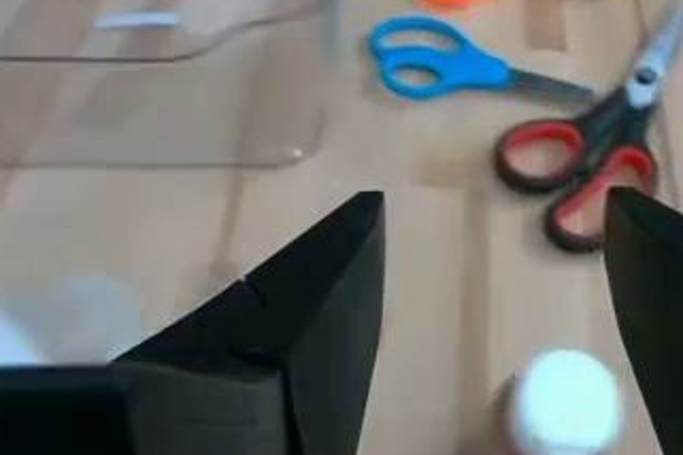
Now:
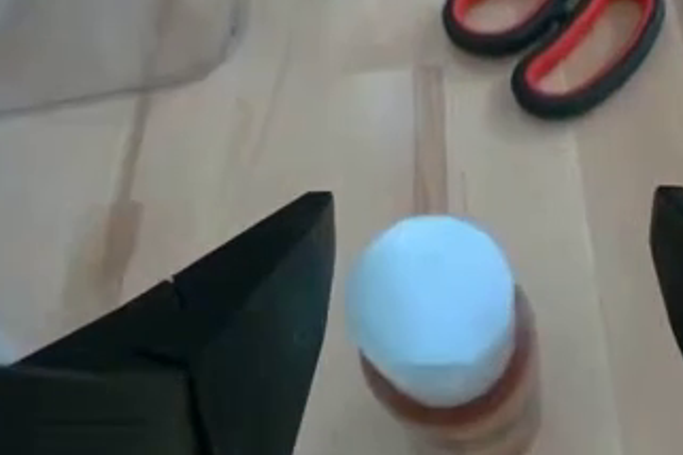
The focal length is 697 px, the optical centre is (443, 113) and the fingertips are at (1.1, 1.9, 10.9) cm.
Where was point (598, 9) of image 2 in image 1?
[611, 172]
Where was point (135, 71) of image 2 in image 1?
[232, 151]
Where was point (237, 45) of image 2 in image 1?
[320, 143]
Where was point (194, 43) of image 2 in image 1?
[294, 139]
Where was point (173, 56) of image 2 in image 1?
[267, 144]
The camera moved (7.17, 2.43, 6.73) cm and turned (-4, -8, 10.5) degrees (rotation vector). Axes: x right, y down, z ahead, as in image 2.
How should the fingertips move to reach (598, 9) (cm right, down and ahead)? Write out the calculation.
Same point in image 1: (611, 172)
Lens distortion: small
With the camera's turn undone = (611, 172) rotated by (4, 8, -10.5) degrees = (721, 83)
Disparity in x = 721 - 598 = 123 px
Pixels from centre = 721 - 443 = 278 px
Depth = (focal length * move right - pixels from centre * move ahead) / disparity = (697 * 7.17 - 278 * 6.73) / 123 = (4997.49 - 1870.94) / 123 = 3126.55 / 123 = 25.4 cm
Right of the camera = (x - centre x) * depth / focal length = (598 - 443) * 25.4 / 697 = 5.6 cm
Down from the camera = (y - centre y) * depth / focal length = (9 - 113) * 25.4 / 697 = -3.8 cm
From the fingertips = (right, down, depth) - fingertips = (5.6, -3.8, 25.4) - (1.1, 1.9, 10.9) = (4.5, -5.7, 14.5) cm
Would closing now pinch that exact spot? no
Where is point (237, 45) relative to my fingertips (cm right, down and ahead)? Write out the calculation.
Same point in image 1: (320, 143)
Lens distortion: small
With the camera's turn undone = (320, 143) rotated by (4, 8, -10.5) degrees = (421, 107)
Disparity in x = 421 - 237 = 184 px
Pixels from centre = 421 - 443 = -22 px
Depth = (focal length * move right - pixels from centre * move ahead) / disparity = (697 * 7.17 - (-22) * 6.73) / 184 = (4997.49 - (-148.06)) / 184 = 5145.55 / 184 = 28.0 cm
Right of the camera = (x - centre x) * depth / focal length = (237 - 443) * 28.0 / 697 = -8.3 cm
Down from the camera = (y - centre y) * depth / focal length = (45 - 113) * 28.0 / 697 = -2.7 cm
From the fingertips = (right, down, depth) - fingertips = (-8.3, -2.7, 28.0) - (1.1, 1.9, 10.9) = (-9.4, -4.6, 17.1) cm
Would closing now pinch that exact spot? no
